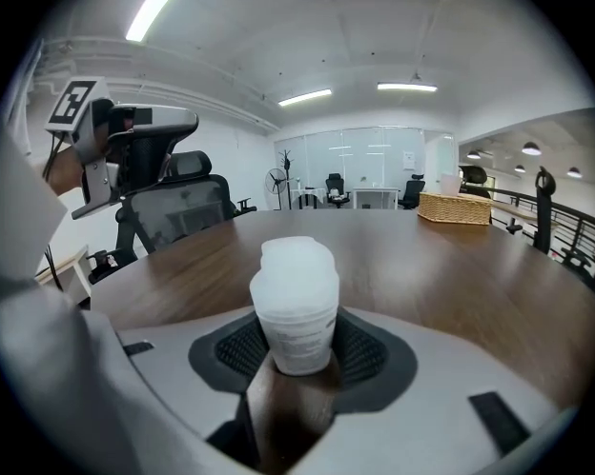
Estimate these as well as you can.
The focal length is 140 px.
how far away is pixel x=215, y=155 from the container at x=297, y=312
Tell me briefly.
Taking depth into account, the container at x=297, y=312 and pixel x=215, y=155 are 3.69 metres apart.
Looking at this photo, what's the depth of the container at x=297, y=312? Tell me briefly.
The estimated depth of the container at x=297, y=312 from the camera is 0.07 metres.
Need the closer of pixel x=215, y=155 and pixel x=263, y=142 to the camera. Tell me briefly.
Pixel x=215, y=155 and pixel x=263, y=142 differ in depth, and the closer of them is pixel x=215, y=155.
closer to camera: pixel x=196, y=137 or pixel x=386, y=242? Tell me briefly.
In the depth comparison of pixel x=196, y=137 and pixel x=386, y=242, the closer one is pixel x=386, y=242.
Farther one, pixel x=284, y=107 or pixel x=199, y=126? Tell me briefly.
Between pixel x=284, y=107 and pixel x=199, y=126, the one lying at greater depth is pixel x=284, y=107.
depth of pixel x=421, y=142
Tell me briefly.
From the viewpoint of this photo, pixel x=421, y=142 is 2.46 metres away.
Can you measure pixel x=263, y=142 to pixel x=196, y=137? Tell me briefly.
A string stretched from pixel x=263, y=142 to pixel x=196, y=137 would measure 2.16 metres.
